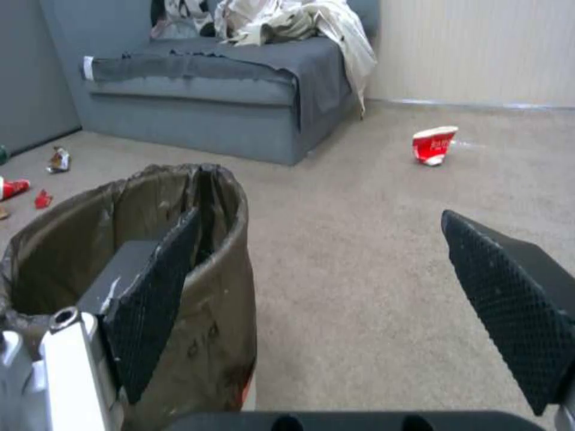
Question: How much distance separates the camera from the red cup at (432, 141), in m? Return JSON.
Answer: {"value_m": 0.931}

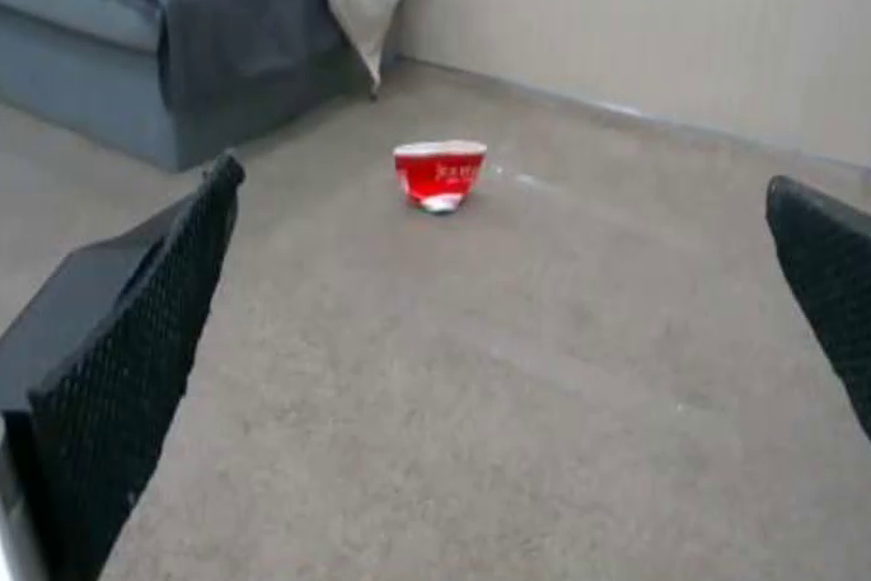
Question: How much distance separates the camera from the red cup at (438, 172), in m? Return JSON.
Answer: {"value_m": 1.030}

